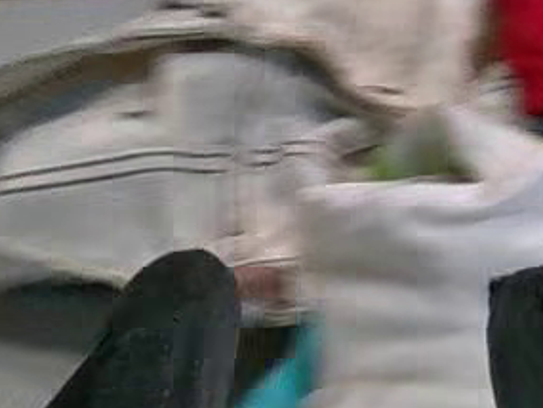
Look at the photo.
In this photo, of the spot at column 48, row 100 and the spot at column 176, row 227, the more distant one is the spot at column 48, row 100.
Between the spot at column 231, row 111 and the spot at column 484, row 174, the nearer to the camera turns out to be the spot at column 484, row 174.
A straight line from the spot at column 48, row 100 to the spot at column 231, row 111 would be 0.07 m long.
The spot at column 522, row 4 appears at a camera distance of 0.33 m.
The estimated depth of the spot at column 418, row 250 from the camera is 0.19 m.
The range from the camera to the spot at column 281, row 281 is 0.21 m.
